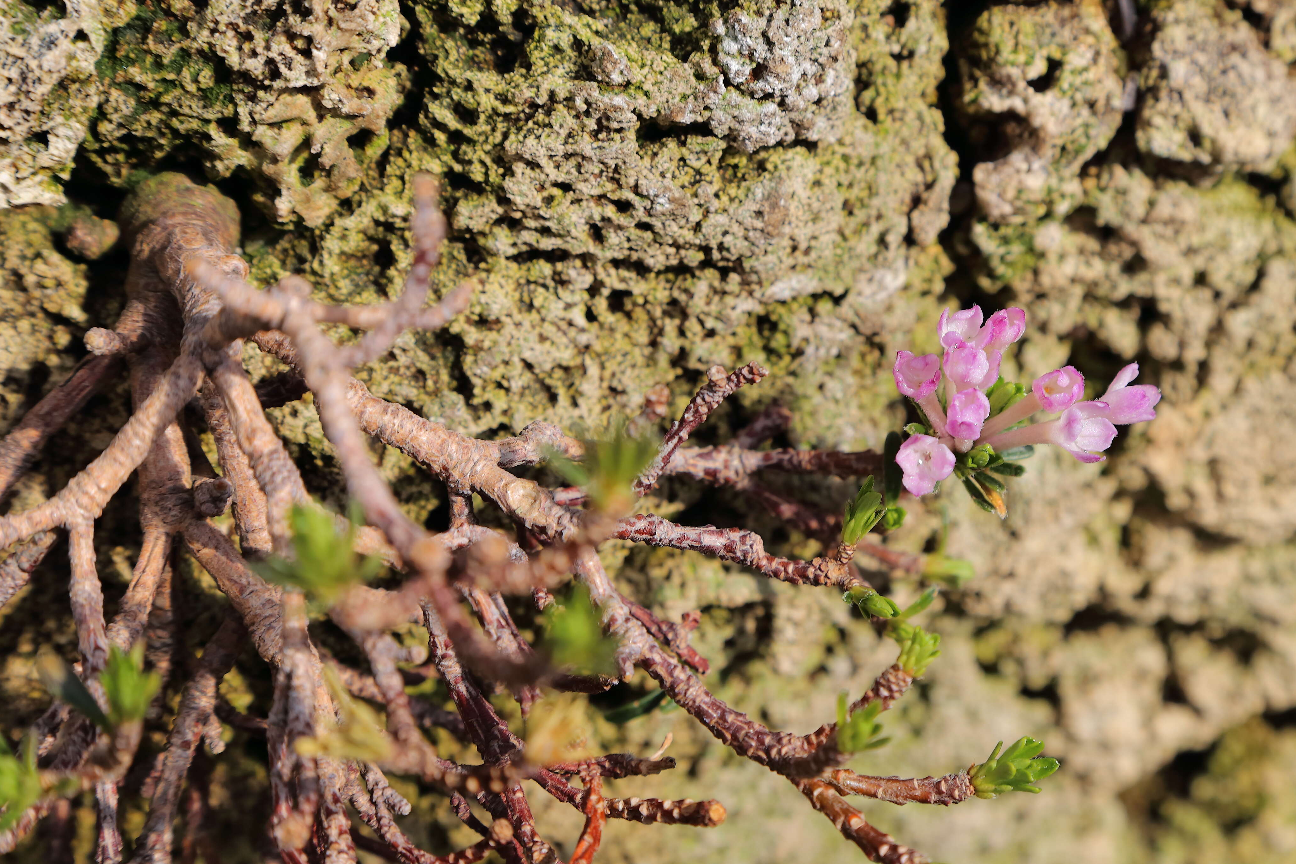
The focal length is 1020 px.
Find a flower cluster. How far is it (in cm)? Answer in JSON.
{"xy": [1003, 403], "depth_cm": 12.3}
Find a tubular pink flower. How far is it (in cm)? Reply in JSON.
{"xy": [1067, 432], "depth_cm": 11.9}
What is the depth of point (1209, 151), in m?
0.157
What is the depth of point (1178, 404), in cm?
18.3
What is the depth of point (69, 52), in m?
0.117
